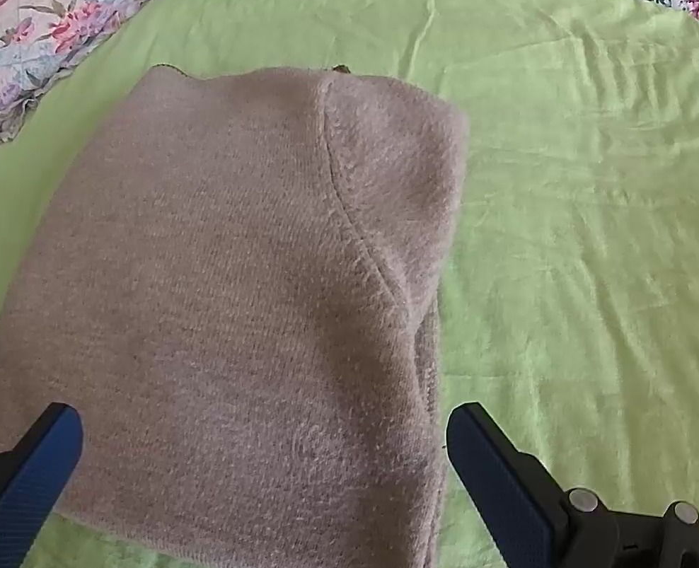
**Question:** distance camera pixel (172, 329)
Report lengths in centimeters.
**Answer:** 16.5 cm

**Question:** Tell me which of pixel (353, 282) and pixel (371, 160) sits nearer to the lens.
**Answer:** Pixel (353, 282)

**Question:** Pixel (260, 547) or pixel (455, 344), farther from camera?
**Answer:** Pixel (455, 344)

